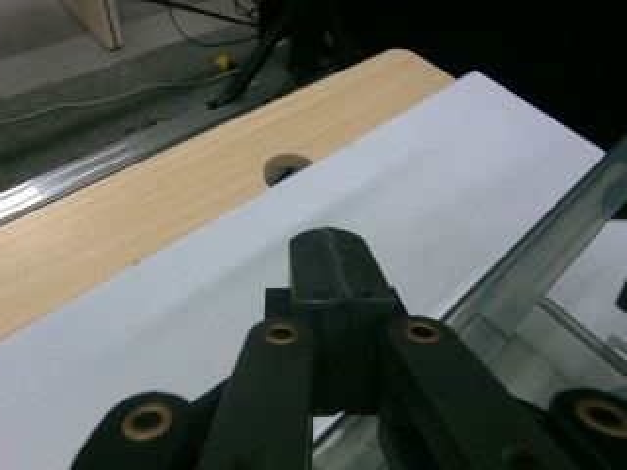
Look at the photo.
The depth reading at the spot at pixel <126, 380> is 0.26 meters.
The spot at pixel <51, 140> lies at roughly 1.41 meters from the camera.
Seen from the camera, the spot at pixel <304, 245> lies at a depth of 0.11 meters.
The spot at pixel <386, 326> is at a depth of 0.08 meters.
